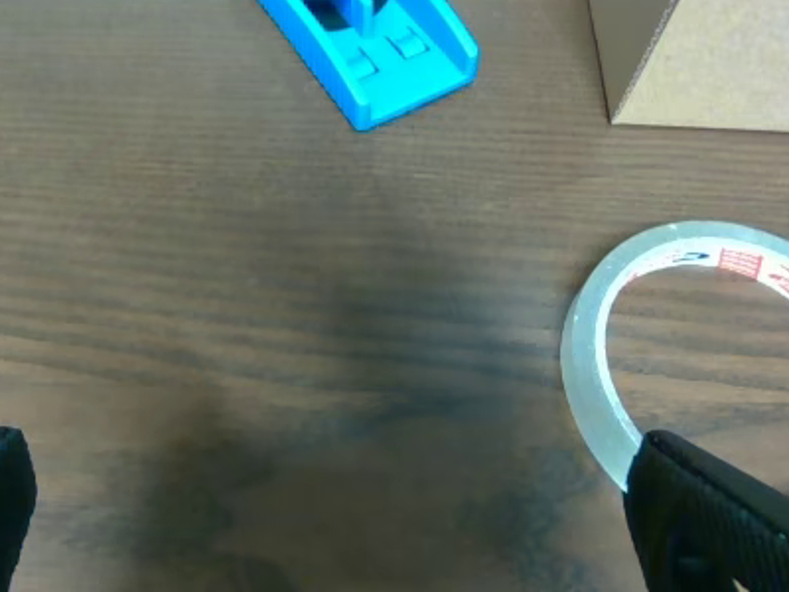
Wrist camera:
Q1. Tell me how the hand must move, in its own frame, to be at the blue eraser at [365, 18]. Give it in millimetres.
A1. Shift 16 millimetres to the right, 40 millimetres up and 183 millimetres forward.

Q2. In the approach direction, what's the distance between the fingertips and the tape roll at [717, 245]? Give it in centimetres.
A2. Looks like 10.5 centimetres.

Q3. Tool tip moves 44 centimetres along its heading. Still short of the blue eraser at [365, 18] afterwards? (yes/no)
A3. no

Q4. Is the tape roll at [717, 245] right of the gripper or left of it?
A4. That's right.

